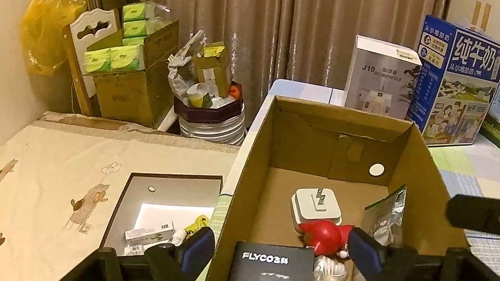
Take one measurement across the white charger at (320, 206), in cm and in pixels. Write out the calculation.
Real span ≈ 6.3 cm
Edges: (292, 210), (338, 204)
Apparent span = √((338 − 292)² + (210 − 204)²) = 46 px
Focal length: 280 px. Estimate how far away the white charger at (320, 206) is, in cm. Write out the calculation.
Distance from the camera = focal length × real span / apparent span = 280 × 6.3 / 46 = 38.3 cm
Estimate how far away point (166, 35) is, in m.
1.02
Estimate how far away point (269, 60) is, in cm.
156.0
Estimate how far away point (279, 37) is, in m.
1.43
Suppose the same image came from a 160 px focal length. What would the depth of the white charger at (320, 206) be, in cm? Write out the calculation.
Distance from the camera = focal length × real span / apparent span = 160 × 6.3 / 46 = 21.9 cm
